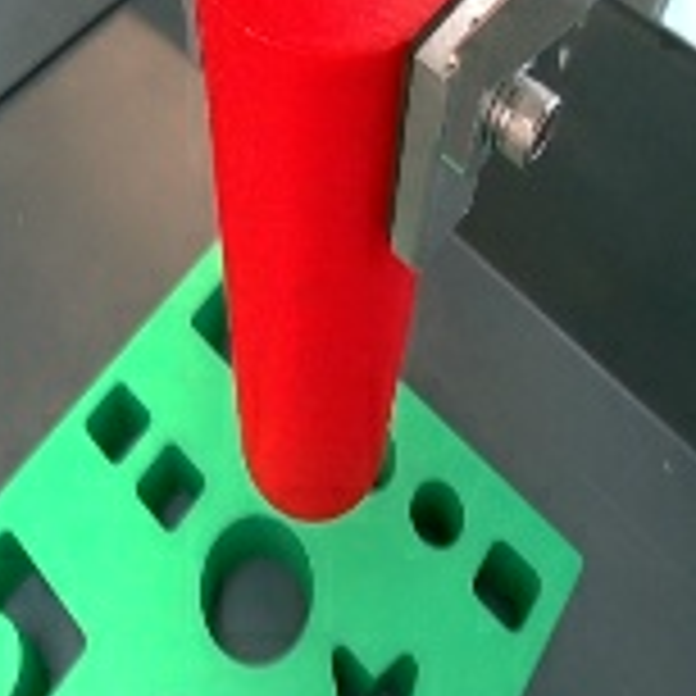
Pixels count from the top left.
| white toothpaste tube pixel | no white toothpaste tube in this image |
